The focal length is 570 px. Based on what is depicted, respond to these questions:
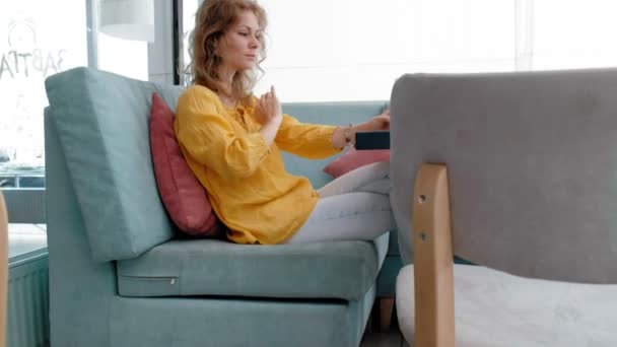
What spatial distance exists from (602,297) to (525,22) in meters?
2.87

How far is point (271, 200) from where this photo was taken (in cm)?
169

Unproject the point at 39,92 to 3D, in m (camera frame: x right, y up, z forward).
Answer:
(-1.53, 0.46, 3.22)

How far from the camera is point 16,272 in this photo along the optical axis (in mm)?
1598

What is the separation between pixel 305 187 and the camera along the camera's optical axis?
5.88ft

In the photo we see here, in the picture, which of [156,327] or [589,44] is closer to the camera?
[156,327]

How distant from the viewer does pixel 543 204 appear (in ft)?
2.20

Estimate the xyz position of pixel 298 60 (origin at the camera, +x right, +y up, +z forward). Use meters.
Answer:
(-0.06, 0.73, 3.67)

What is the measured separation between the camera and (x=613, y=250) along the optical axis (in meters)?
0.66

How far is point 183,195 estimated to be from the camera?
1.65 m

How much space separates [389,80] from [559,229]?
117 inches

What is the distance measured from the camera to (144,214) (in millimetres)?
1563

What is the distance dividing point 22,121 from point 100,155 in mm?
2037

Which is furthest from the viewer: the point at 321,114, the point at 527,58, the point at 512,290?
the point at 527,58

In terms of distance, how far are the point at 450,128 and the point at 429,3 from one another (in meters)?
3.05

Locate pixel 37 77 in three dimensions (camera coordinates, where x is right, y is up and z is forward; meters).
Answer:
(-1.55, 0.55, 3.23)

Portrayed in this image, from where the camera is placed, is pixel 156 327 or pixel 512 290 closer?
pixel 512 290

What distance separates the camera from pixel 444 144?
72 cm

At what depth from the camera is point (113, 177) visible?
1.48m

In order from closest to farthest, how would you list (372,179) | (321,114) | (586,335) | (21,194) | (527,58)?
(586,335)
(372,179)
(21,194)
(321,114)
(527,58)

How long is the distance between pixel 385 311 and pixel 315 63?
75.3 inches

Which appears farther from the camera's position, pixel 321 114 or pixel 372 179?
pixel 321 114

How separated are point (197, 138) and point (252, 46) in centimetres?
47
